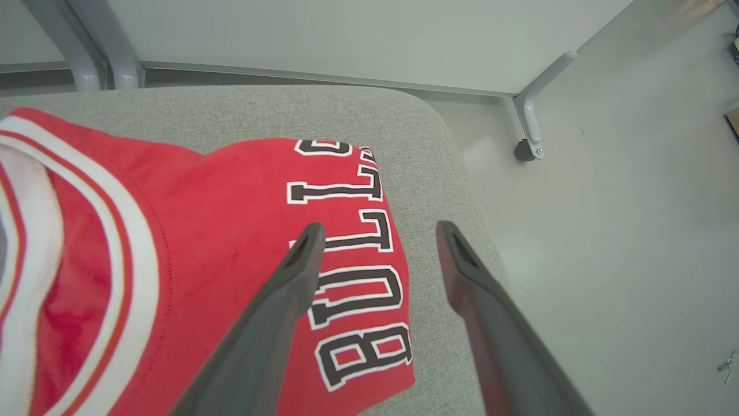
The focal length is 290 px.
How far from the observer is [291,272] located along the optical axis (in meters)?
0.08

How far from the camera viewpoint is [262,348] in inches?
2.54

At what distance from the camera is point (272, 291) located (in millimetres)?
77
